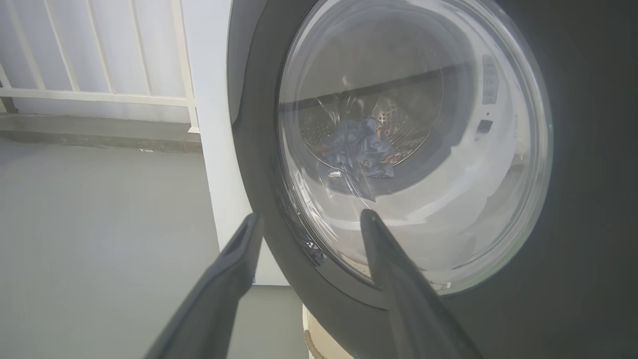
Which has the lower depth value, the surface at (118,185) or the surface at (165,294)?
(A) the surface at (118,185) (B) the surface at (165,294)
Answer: (B)
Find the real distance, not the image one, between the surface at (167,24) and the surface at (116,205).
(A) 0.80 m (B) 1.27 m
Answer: (A)
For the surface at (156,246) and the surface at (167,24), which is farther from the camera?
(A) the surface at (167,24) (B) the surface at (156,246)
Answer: (A)
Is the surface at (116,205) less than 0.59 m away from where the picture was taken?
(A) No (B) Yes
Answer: (A)
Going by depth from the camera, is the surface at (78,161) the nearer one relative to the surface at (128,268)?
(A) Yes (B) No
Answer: (B)
